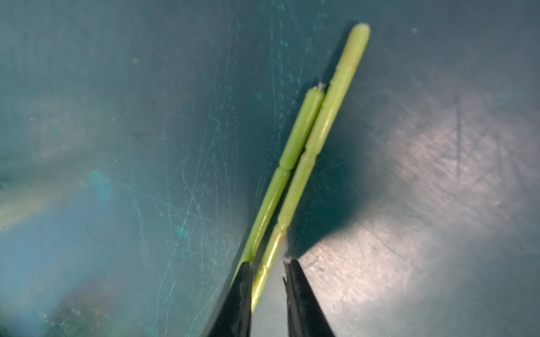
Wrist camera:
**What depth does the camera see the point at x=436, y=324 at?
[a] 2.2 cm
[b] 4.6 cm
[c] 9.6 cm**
[c]

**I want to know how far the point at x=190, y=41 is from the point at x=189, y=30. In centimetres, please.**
0.3 cm

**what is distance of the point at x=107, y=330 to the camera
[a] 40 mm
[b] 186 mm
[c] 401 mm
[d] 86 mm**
[b]

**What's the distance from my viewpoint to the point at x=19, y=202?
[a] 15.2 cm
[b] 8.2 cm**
[a]

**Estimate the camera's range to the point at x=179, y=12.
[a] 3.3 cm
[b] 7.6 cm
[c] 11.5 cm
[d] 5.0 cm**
[b]

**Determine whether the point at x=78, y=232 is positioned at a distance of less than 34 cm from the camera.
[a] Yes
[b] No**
[a]

